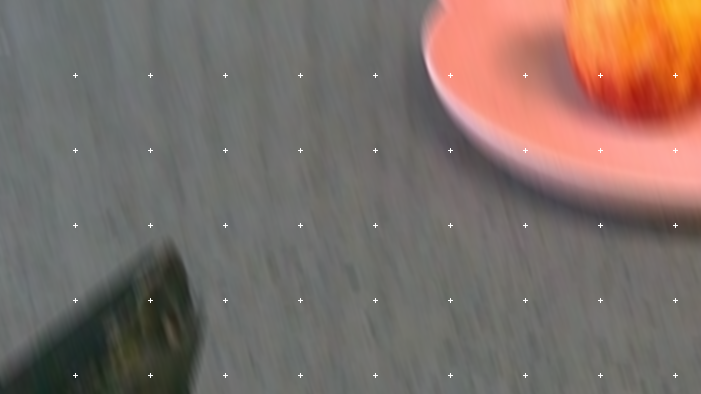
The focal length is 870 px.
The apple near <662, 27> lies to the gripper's right.
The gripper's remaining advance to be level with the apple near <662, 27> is 0.19 metres.
